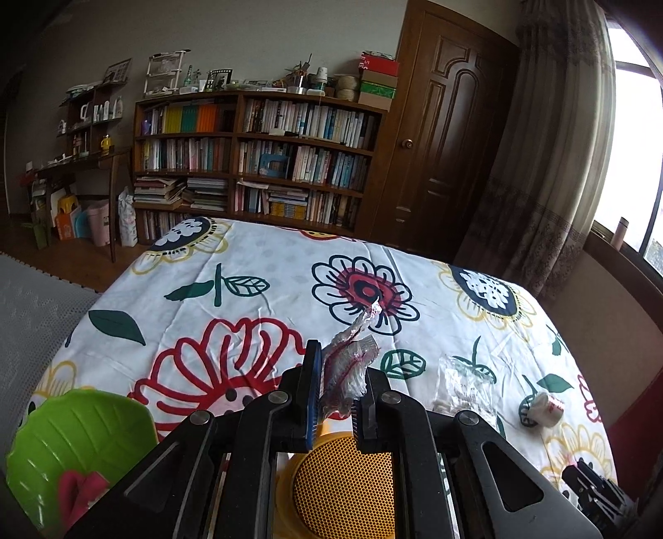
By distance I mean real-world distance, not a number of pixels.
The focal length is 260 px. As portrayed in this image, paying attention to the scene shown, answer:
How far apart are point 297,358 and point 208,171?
4.990 ft

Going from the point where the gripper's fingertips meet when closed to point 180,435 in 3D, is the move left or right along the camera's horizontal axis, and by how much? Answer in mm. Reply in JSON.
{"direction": "left", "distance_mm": 45}

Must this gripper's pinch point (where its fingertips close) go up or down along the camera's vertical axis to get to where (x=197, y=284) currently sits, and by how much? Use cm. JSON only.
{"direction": "up", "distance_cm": 3.0}

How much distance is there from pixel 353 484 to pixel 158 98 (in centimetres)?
188.0

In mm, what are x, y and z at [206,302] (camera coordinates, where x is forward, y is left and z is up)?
(268, 144, -25)

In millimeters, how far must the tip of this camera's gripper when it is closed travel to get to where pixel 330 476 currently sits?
67

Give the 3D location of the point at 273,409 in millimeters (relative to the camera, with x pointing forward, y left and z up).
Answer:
(73, 19, -41)

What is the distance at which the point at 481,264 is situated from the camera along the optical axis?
144.1cm

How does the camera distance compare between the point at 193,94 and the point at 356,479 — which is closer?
the point at 356,479

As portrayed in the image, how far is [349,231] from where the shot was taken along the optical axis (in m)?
1.557

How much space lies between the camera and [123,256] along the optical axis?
4.494 ft

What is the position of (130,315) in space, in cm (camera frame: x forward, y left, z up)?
(22.0, 22.9, -3.9)

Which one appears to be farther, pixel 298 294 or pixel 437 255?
pixel 437 255

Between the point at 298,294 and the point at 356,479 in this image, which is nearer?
the point at 356,479

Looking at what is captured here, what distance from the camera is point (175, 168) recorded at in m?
1.324

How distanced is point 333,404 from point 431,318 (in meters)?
0.264

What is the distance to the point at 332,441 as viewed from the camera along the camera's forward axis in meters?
0.107

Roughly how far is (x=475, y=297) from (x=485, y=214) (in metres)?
1.333

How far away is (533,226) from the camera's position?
1.070m

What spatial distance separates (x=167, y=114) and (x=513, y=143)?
218.6 cm

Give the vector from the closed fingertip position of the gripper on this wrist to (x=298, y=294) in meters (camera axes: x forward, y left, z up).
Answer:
(0.181, 0.042, 0.018)

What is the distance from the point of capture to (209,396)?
0.599 feet

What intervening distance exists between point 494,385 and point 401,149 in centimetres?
155.0

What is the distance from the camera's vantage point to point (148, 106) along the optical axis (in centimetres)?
104.6

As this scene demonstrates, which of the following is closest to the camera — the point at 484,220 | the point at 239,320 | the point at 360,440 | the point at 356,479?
the point at 360,440

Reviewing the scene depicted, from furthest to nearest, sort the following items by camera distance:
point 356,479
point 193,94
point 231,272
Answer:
point 193,94 → point 231,272 → point 356,479

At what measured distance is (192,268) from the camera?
0.309 meters
